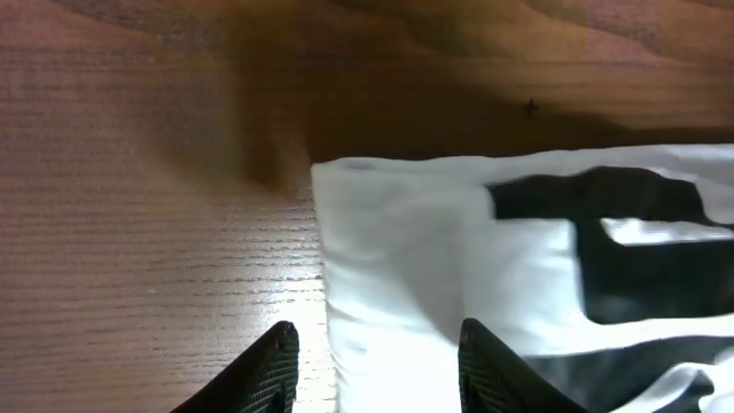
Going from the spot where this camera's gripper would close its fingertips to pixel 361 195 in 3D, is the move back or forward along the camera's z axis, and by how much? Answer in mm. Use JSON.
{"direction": "forward", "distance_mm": 39}

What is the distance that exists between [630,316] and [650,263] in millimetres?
23

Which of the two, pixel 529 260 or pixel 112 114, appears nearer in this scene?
pixel 112 114

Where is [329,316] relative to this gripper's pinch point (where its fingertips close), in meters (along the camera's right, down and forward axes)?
(-0.015, 0.008, 0.048)

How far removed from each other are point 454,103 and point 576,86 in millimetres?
49

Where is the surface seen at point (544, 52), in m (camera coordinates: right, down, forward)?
(0.064, -0.057, 0.135)

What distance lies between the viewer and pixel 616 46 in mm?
139

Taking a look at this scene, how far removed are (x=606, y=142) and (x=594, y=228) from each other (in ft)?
0.116

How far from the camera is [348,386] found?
5.93 inches

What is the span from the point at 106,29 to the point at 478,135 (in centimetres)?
12.7

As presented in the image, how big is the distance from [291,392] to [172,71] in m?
0.103

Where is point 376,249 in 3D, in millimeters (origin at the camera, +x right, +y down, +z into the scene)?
(3, 16, 138)

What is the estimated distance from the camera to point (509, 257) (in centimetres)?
13.9

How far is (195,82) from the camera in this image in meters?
0.120

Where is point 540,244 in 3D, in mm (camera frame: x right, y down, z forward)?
(64, 14, 140)

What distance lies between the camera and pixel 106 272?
0.131m

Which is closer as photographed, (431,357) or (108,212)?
(108,212)

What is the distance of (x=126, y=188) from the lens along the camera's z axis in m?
0.125

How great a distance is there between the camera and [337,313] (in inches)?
5.61

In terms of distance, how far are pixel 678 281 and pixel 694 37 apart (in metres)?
0.096

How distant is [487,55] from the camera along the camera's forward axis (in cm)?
13.2

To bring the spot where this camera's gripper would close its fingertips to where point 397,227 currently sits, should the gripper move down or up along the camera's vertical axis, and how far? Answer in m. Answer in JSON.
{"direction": "up", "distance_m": 0.026}

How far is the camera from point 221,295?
0.456 ft

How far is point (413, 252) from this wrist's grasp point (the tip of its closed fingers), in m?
0.049
